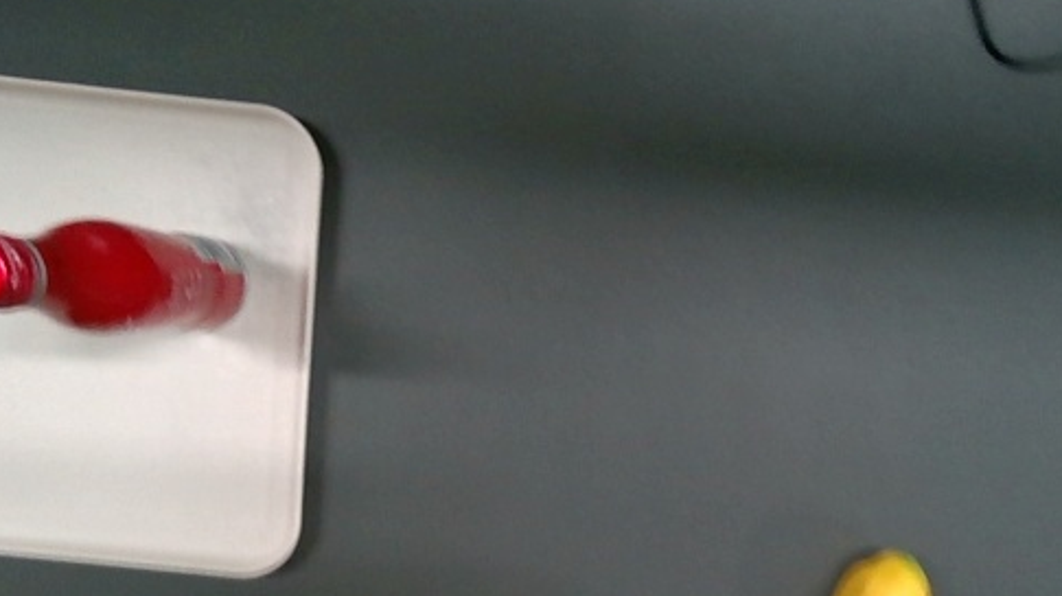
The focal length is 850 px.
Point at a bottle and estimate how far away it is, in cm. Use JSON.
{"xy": [97, 274], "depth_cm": 35.0}
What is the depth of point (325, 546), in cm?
49.8
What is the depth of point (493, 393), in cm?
49.1
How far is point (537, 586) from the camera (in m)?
0.507
